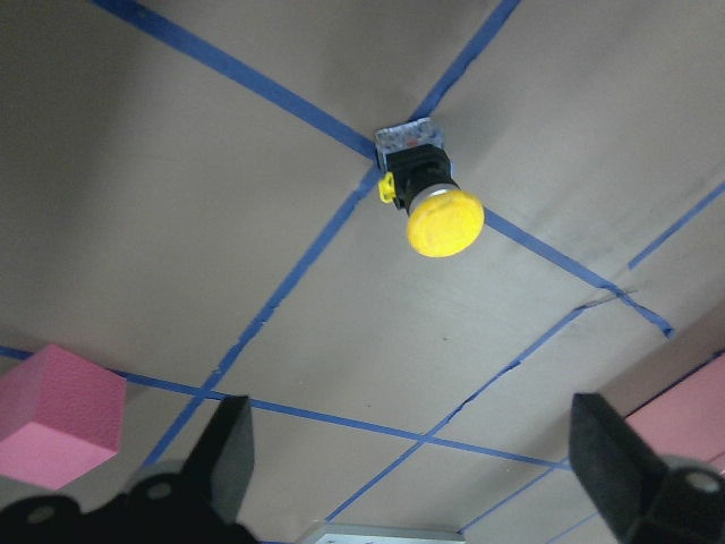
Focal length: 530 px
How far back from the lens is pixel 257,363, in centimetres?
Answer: Approximately 40.3 cm
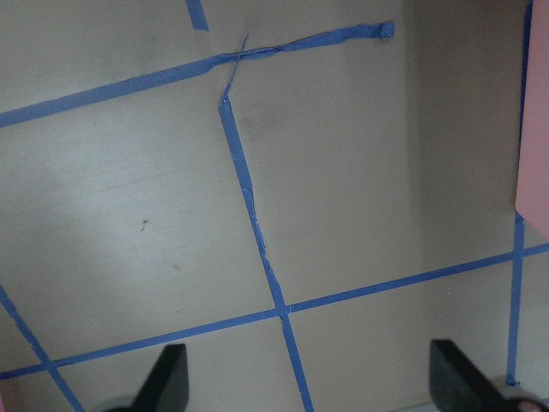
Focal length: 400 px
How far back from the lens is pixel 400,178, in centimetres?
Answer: Approximately 33.9 cm
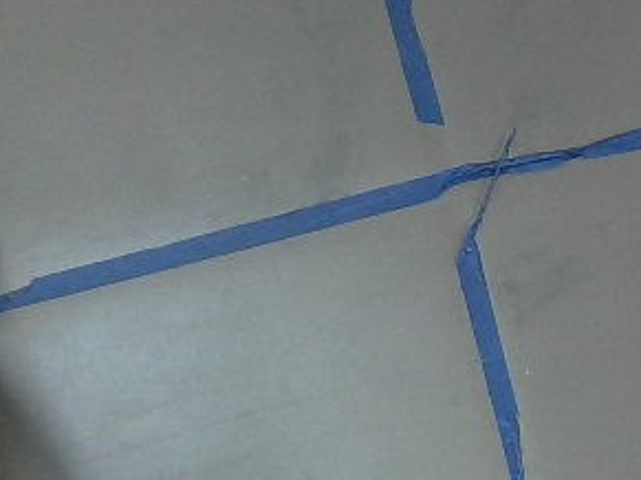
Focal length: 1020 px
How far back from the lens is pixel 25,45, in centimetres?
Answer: Approximately 41.8 cm
